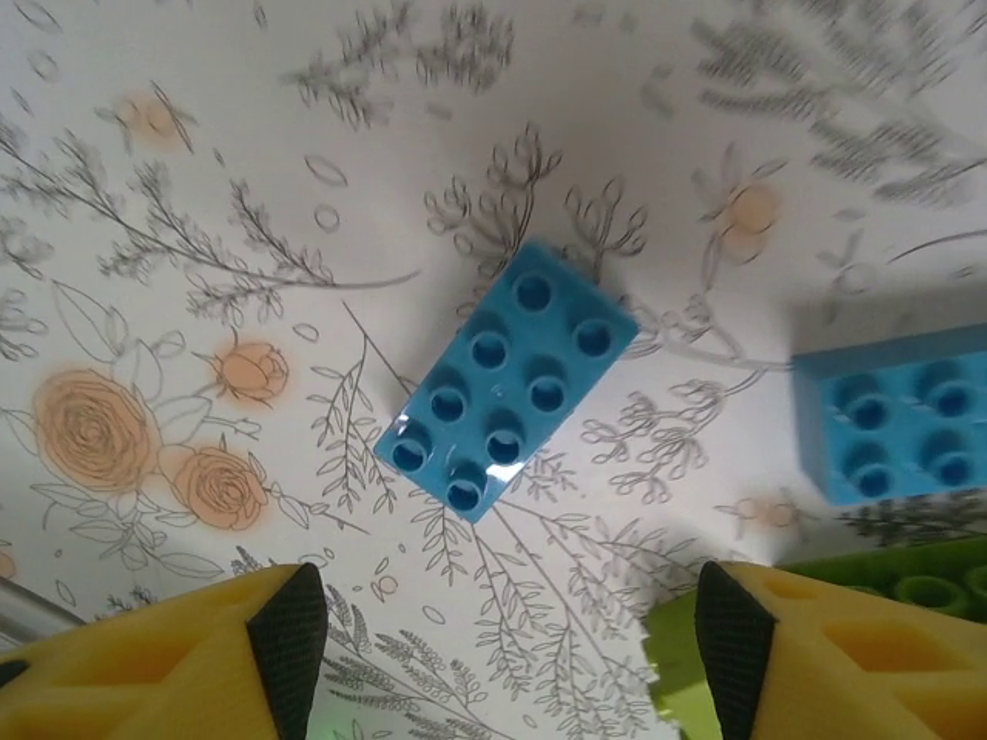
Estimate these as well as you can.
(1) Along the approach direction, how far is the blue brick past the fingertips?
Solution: The forward distance from the fingertips along the tool axis to the blue brick is 5.2 centimetres.
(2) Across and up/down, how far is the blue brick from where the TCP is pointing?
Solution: The in-plane displacement between the gripper axis and the blue brick amounts to 0.0 centimetres left and 1.1 centimetres up.
